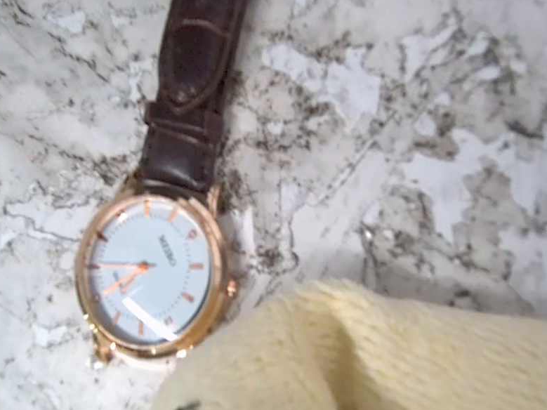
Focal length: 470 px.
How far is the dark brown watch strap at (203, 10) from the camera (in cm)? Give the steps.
Physical size ≈ 1.8 cm
Endpoints: (171, 3), (243, 19)
Size in pixels = √((243 - 171)² + (19 - 3)²) = 74 px
Distance = focal length × physical size / size in pixels = 470 × 1.8 / 74 = 11.4 cm
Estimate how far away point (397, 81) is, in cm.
11.3
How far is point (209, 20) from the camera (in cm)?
11.7
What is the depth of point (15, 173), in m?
0.129
